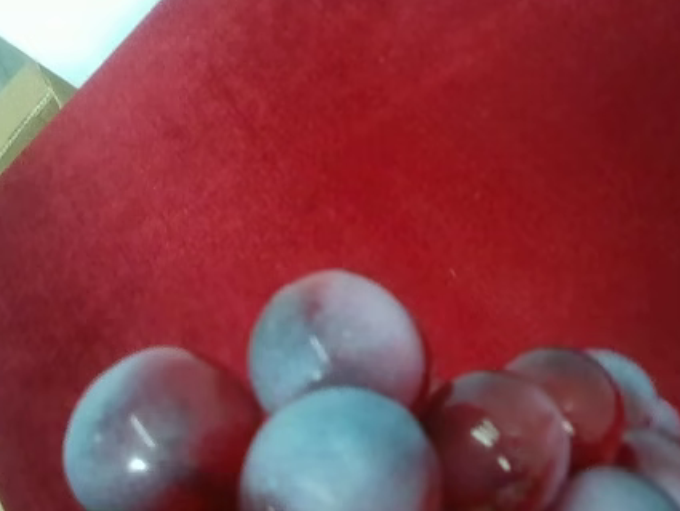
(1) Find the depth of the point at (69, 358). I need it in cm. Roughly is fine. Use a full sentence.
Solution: In this image, the depth of the point at (69, 358) is roughly 43 cm.
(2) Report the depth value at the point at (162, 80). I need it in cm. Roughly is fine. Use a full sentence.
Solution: Along the camera's viewing axis, the point at (162, 80) is 46 cm out.
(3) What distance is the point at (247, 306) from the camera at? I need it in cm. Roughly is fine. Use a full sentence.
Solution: The distance from the camera to the point at (247, 306) is 41 cm.
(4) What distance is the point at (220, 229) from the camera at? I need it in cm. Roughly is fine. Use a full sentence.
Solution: Relative to the camera, the point at (220, 229) sits at a depth of 43 cm.
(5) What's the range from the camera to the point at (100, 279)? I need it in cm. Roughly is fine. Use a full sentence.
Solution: The point at (100, 279) is at a depth of 44 cm.
